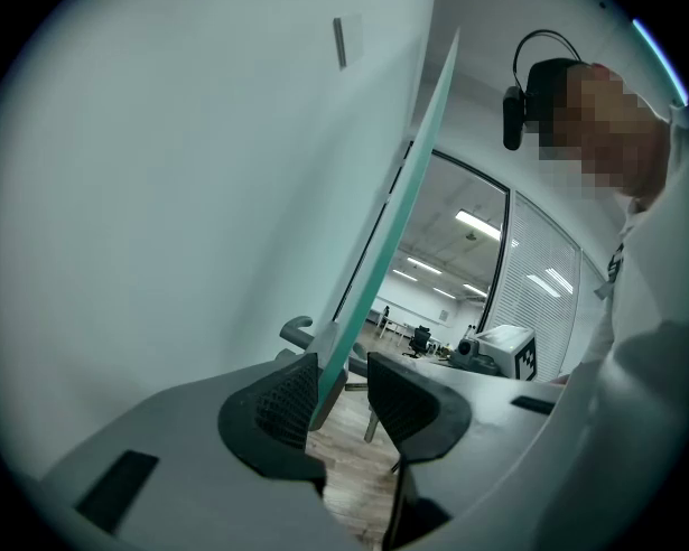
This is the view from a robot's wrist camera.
Checking the spot at (227, 297) against the office chair at (421, 339), the one with less depth is the spot at (227, 297).
Of the spot at (394, 344) and the spot at (326, 183), the camera is farther from the spot at (394, 344).
The range from the camera to the spot at (234, 216) is 16.6 cm.
